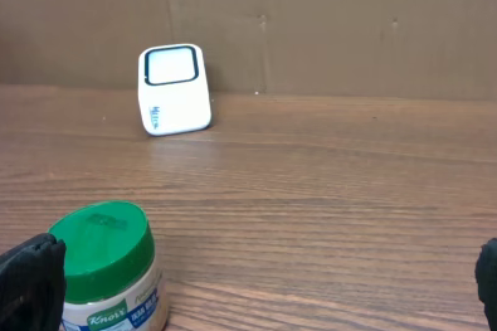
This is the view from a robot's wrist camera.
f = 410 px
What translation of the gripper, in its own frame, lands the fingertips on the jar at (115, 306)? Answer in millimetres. Left by 101 mm; down by 137 mm; forward by 98 mm.
